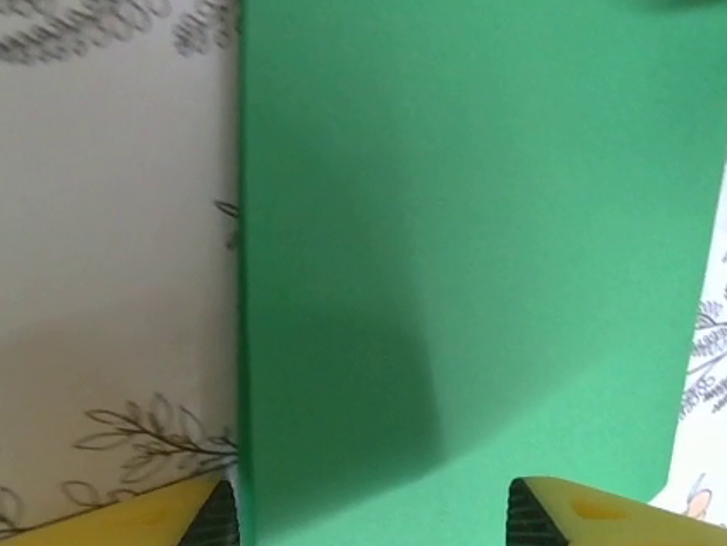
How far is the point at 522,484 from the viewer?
0.09 m

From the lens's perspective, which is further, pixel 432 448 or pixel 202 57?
pixel 432 448

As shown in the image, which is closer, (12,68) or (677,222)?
(12,68)

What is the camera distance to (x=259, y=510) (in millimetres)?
98

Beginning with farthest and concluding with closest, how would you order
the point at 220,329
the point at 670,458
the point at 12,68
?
1. the point at 670,458
2. the point at 220,329
3. the point at 12,68

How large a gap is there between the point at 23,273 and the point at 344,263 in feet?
0.13

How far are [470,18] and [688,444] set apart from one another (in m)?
0.12

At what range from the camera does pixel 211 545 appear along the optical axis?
0.265ft

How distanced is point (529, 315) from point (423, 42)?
50mm

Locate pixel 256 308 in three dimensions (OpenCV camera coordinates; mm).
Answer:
(-14, 5, 86)

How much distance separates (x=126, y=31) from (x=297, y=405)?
0.173 feet

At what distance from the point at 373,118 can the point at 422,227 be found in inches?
0.70

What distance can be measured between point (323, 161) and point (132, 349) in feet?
0.11

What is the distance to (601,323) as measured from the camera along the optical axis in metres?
0.12

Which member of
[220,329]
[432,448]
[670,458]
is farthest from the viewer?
[670,458]

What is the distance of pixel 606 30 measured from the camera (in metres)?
0.10

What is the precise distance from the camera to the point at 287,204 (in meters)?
0.08

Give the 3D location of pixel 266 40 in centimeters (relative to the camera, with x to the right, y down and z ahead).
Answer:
(-1.1, -2.6, 7.6)

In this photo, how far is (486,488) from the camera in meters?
0.12

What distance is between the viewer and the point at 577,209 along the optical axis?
0.11 meters

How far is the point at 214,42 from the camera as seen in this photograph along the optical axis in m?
0.07

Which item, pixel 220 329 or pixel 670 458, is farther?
pixel 670 458

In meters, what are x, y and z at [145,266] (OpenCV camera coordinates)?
(-0.025, -0.001, 0.078)
